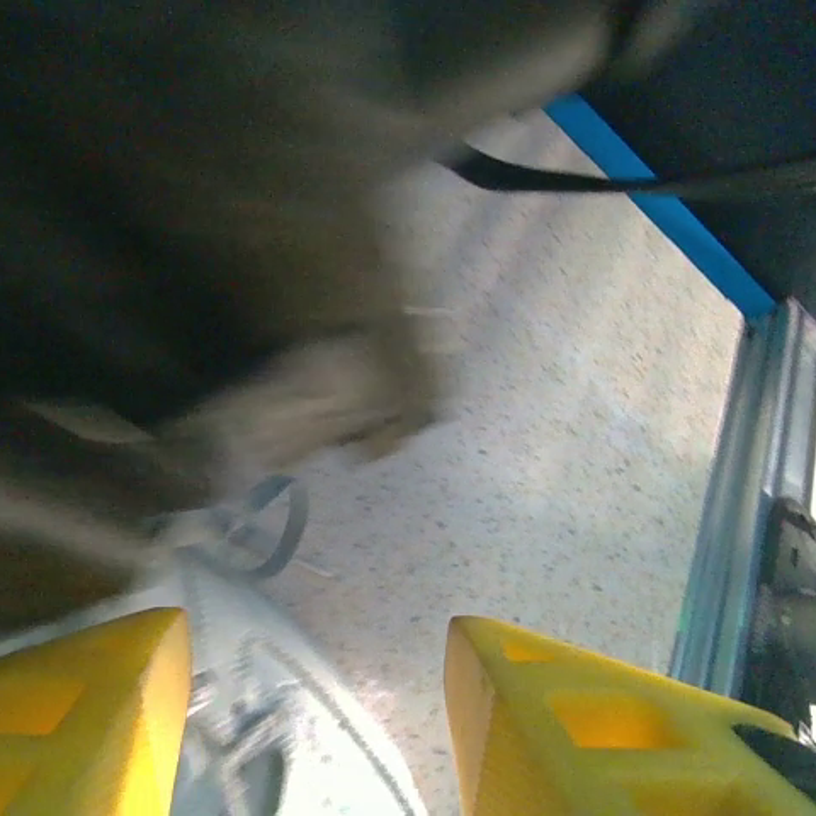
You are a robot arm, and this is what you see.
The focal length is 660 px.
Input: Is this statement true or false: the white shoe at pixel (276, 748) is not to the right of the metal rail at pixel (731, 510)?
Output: true
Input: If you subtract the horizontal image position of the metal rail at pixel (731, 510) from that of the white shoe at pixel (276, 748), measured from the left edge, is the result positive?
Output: no
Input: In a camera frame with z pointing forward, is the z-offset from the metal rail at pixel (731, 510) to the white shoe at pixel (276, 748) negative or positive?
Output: negative
